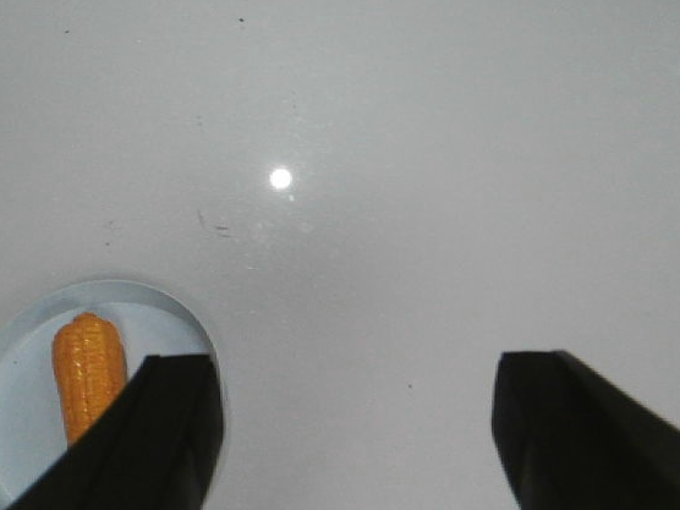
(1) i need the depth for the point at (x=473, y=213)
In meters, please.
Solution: 0.512m
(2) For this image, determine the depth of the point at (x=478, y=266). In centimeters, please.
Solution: 49.5cm
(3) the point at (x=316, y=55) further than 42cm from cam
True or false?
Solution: True
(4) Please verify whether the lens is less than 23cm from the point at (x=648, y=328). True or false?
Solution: False
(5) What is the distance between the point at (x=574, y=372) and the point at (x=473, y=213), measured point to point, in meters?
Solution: 0.421m
